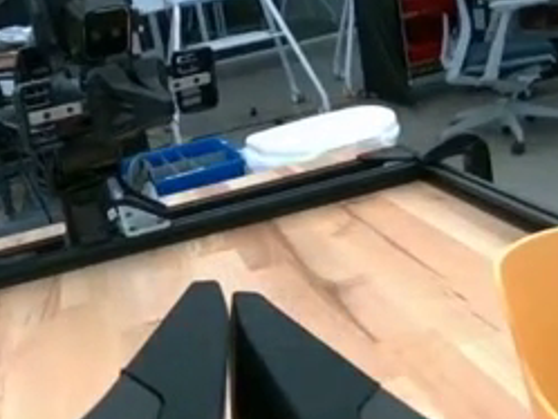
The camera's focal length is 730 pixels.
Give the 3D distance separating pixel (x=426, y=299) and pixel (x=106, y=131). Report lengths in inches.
11.2 in.
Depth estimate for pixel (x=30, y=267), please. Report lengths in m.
0.725 m.
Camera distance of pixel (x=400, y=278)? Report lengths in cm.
60.3 cm.
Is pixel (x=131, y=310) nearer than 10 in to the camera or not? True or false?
False.
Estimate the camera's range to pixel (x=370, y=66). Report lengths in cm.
455.8 cm.
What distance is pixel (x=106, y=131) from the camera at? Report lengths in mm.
591 mm.
